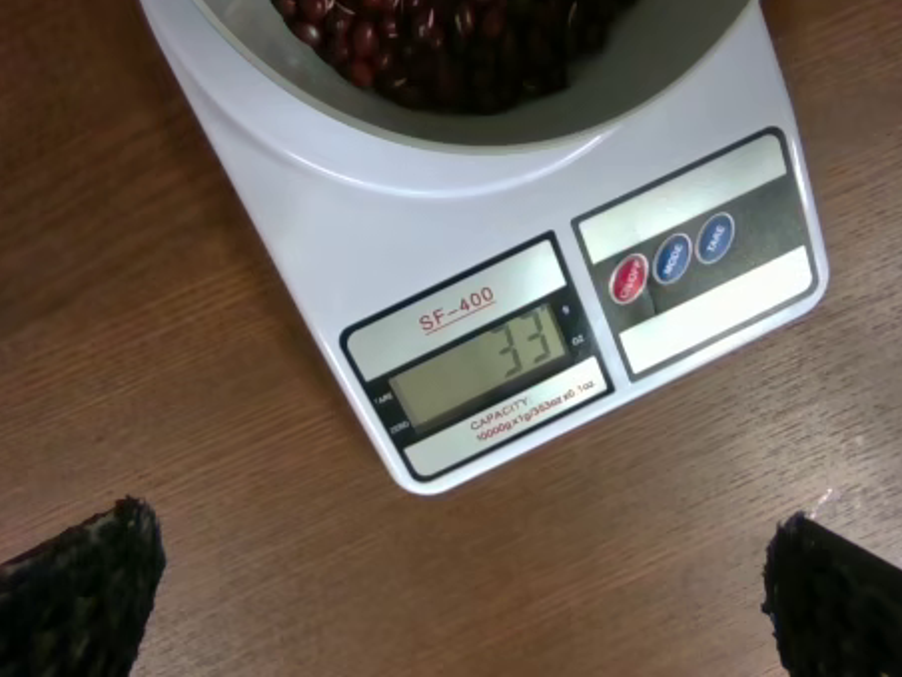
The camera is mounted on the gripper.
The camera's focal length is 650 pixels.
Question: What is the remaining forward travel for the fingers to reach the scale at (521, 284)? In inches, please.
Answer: Approximately 4.0 inches.

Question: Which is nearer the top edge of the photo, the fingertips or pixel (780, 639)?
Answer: The fingertips.

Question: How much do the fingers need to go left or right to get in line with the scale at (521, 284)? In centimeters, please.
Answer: Right by 1.4 centimeters.

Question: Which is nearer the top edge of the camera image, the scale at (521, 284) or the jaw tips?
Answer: The scale at (521, 284).

